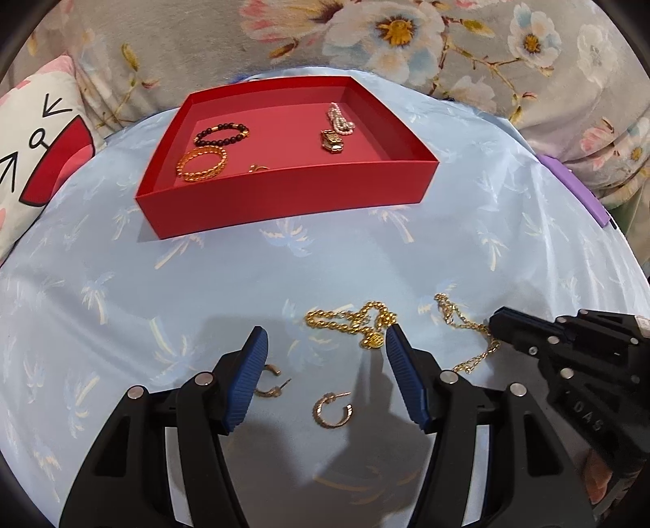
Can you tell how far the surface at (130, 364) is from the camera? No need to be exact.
Roughly 11 centimetres
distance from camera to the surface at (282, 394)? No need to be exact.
Roughly 11 centimetres
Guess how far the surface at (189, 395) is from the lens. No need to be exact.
Roughly 6 centimetres
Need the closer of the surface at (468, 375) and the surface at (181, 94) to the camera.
The surface at (468, 375)
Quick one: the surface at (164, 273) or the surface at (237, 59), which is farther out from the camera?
The surface at (237, 59)
